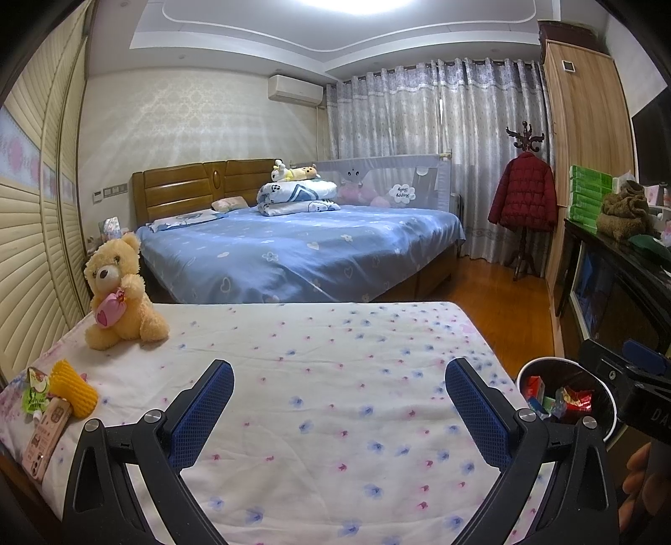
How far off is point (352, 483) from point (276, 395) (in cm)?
14.6

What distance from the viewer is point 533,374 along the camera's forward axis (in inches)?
12.81

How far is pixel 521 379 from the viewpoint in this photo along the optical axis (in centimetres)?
30.3

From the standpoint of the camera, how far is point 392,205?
2132 millimetres

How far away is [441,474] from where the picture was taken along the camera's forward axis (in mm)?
180

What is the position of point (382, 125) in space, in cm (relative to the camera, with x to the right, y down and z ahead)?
(50.0, -191.1, 260.5)

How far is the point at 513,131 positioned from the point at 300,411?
2.75 m

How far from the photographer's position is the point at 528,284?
1.79 meters

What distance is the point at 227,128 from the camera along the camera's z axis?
2.19 metres

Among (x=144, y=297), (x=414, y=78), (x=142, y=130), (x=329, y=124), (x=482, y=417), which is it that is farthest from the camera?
(x=329, y=124)

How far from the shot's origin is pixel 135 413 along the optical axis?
0.750 ft

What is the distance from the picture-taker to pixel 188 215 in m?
1.94

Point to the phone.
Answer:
(43,436)

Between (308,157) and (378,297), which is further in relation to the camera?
(308,157)

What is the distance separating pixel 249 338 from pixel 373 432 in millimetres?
258

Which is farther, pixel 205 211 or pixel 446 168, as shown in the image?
pixel 205 211

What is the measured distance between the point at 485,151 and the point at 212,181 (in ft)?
8.91

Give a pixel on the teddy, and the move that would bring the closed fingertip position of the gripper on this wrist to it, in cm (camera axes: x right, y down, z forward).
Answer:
(117, 294), offset (-39.2, -2.4, 20.1)

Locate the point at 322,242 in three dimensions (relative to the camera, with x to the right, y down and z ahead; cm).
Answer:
(-5.5, -14.0, 80.2)
